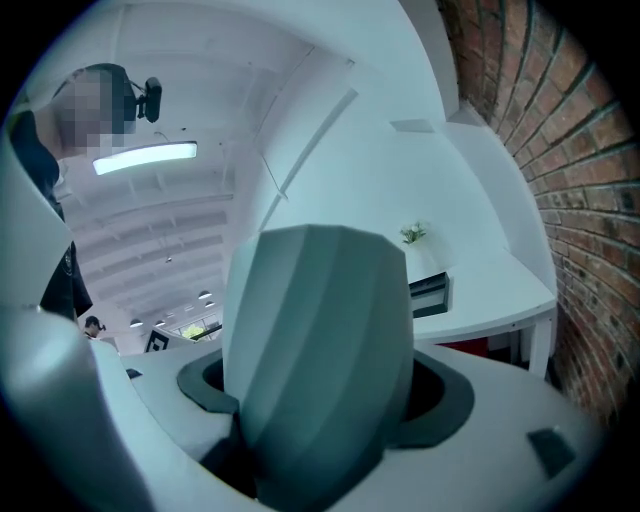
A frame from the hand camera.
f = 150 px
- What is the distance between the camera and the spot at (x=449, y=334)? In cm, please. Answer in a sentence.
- The spot at (x=449, y=334) appears at a camera distance of 31.1 cm.
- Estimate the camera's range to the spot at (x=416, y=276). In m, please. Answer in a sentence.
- The range from the camera to the spot at (x=416, y=276) is 0.848 m.
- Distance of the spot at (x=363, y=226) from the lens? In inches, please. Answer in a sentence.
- From the lens, the spot at (x=363, y=226) is about 41.6 in away.
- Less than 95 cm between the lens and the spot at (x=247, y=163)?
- no
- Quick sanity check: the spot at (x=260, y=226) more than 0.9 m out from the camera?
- yes
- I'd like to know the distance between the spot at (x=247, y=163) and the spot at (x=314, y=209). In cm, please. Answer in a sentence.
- The distance of the spot at (x=247, y=163) from the spot at (x=314, y=209) is about 157.2 cm.
